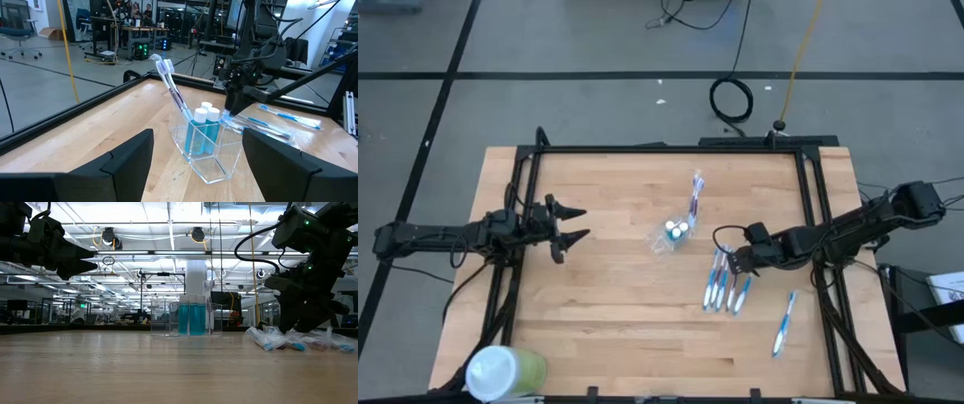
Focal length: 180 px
the cup at pixel (204, 151) left or right of hand: right
forward distance from the jaw tips along the tool axis to the cup at pixel (204, 151) (cm): 20.7
